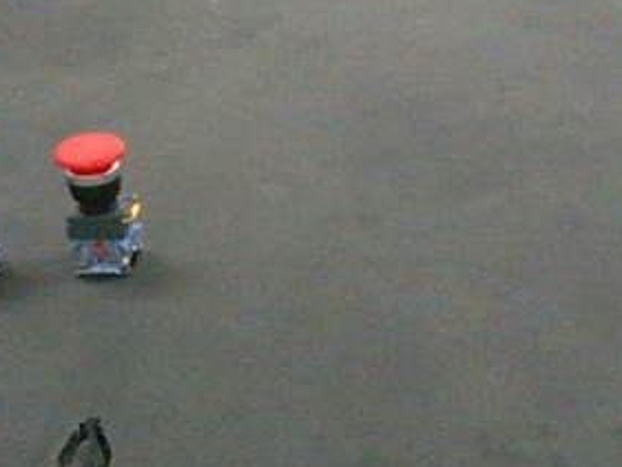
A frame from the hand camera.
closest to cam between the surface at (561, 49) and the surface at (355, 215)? the surface at (355, 215)
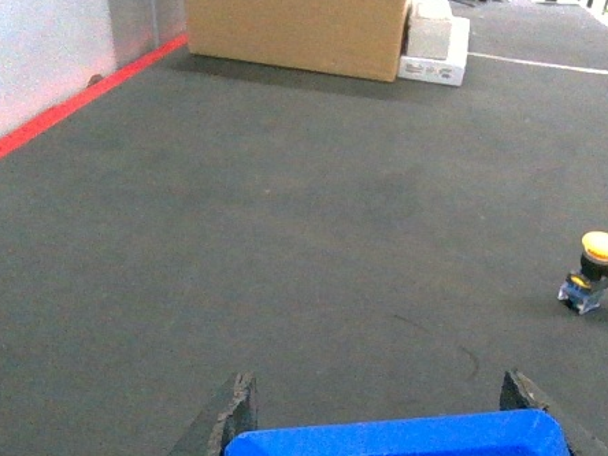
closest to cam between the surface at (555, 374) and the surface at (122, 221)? the surface at (555, 374)
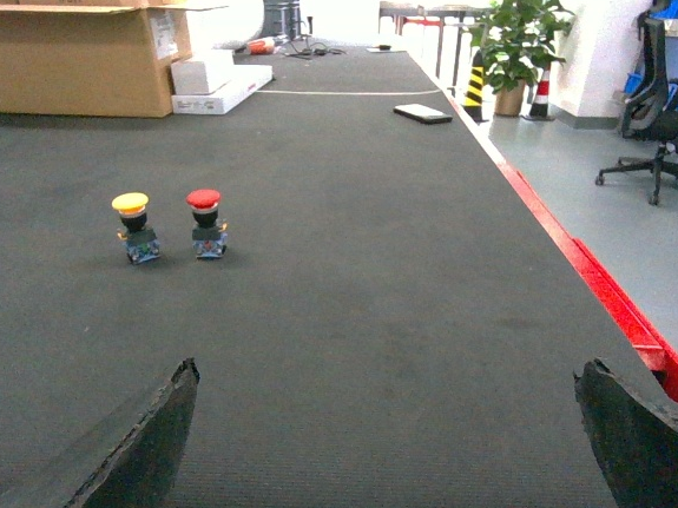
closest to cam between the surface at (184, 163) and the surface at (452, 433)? the surface at (452, 433)
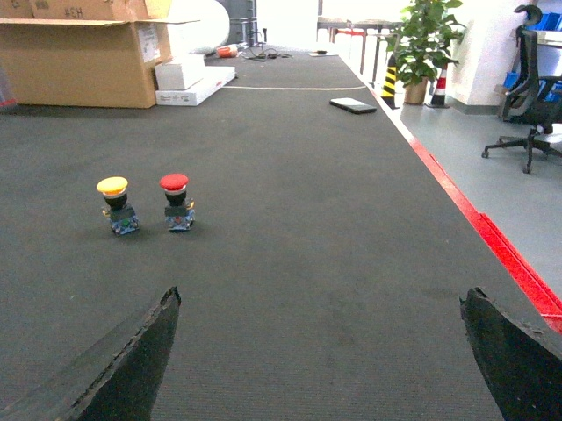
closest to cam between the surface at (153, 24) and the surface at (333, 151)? the surface at (333, 151)
